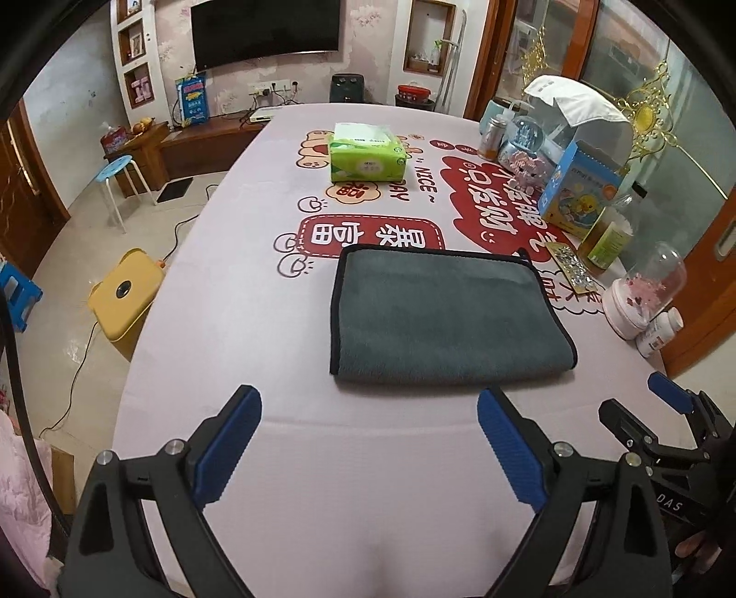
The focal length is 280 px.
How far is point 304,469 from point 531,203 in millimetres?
630

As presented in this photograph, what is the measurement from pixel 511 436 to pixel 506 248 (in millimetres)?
406

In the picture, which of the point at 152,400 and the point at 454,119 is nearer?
the point at 152,400

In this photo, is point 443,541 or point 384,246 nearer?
point 443,541

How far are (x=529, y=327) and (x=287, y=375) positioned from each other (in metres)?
0.291

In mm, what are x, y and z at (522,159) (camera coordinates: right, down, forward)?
(339, -332, 483)

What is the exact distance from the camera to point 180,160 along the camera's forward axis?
1649 mm

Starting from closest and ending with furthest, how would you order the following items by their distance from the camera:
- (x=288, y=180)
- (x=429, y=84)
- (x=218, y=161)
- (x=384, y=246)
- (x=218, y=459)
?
(x=218, y=459)
(x=384, y=246)
(x=288, y=180)
(x=429, y=84)
(x=218, y=161)

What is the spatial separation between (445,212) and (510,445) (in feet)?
1.421

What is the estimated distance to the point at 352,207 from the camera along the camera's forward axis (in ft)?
1.428

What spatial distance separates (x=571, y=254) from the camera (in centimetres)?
42.0

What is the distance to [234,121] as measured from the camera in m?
1.587

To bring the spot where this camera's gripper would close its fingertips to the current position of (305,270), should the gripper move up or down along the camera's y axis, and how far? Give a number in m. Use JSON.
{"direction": "up", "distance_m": 0.088}

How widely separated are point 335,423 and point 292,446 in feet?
0.158

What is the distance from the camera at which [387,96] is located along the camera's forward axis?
164.9cm

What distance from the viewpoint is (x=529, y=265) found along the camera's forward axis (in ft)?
1.223

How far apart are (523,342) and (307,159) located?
0.515m

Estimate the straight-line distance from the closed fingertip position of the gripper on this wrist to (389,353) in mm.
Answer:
144

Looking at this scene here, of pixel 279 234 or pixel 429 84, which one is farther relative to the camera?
pixel 429 84

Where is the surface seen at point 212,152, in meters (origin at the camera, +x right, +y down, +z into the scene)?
(-1.156, -1.188, 1.642)

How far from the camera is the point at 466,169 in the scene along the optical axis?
548mm

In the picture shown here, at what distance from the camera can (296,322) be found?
1.032ft

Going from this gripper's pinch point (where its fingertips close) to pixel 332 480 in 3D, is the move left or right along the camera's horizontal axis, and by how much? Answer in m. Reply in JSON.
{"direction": "left", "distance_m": 0.031}

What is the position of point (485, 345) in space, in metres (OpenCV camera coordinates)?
(0.132, 0.038, 0.296)

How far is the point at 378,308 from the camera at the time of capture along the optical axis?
1.029 ft

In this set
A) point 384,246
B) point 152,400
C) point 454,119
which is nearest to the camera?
point 152,400

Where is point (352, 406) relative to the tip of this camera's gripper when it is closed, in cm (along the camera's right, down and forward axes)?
(-1.4, 5.9, 13.8)
